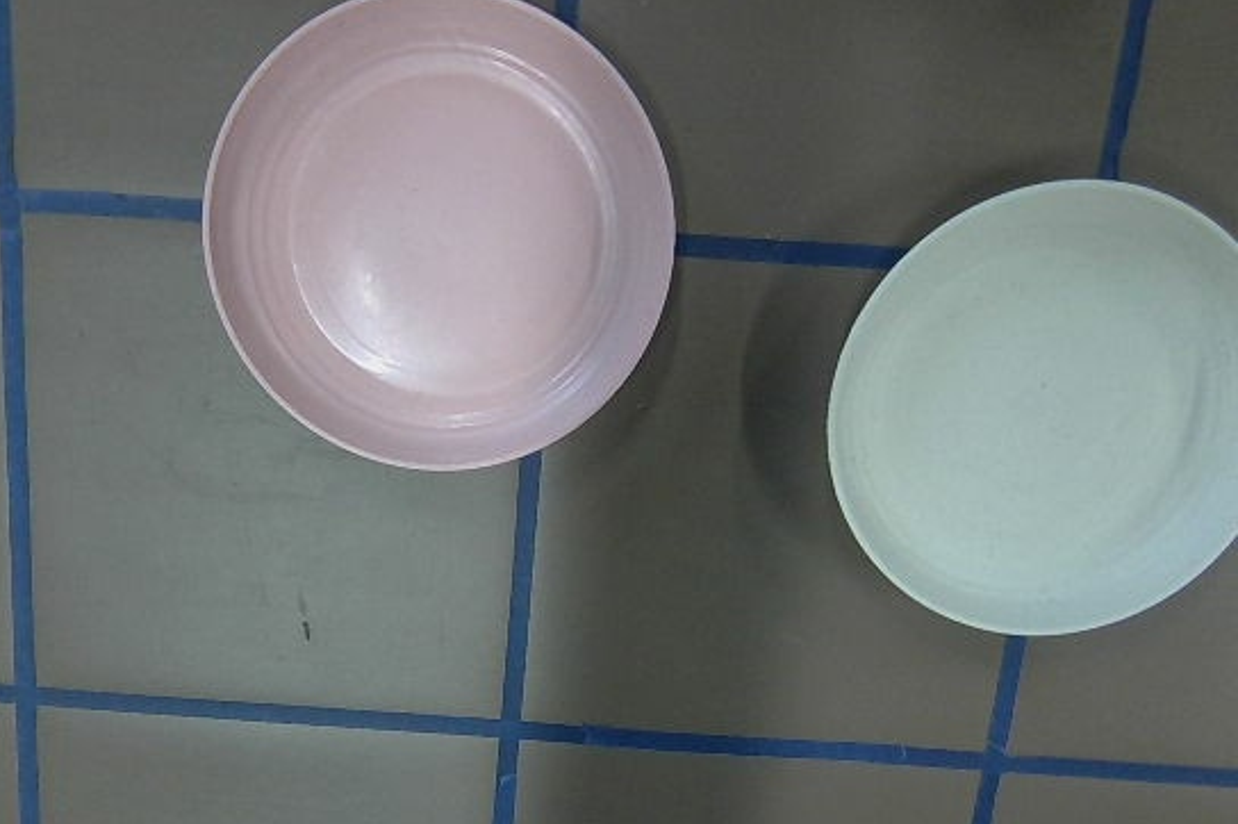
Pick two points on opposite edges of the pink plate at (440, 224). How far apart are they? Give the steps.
True size ≈ 20.0 cm
Edge pixels: (201, 228), (674, 228)
Size in pixels = 674 − 201 = 473 px
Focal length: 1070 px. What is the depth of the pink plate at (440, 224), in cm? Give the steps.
Distance = focal length × true size / size in pixels = 1070 × 20.0 / 473 = 45.2 cm
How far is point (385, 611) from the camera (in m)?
0.509
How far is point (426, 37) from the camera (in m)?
0.439
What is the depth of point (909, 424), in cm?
47.7
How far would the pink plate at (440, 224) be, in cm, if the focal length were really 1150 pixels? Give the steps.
Distance = focal length × true size / size in pixels = 1150 × 20.0 / 473 = 48.6 cm
